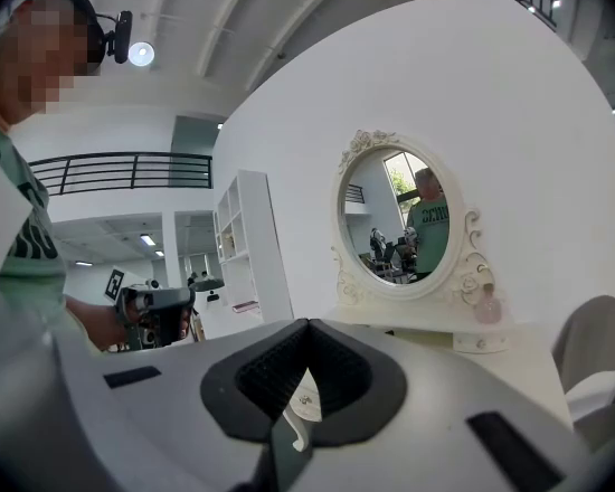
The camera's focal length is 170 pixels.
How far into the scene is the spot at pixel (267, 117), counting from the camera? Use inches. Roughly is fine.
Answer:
50 in
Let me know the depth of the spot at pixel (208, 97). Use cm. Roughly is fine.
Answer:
328 cm
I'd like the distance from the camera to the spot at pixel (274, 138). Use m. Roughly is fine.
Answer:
1.20 m
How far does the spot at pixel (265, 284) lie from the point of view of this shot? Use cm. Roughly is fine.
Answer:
121 cm
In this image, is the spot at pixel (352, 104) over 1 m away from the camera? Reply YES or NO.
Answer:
NO
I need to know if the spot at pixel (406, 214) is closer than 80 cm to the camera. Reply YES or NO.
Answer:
YES
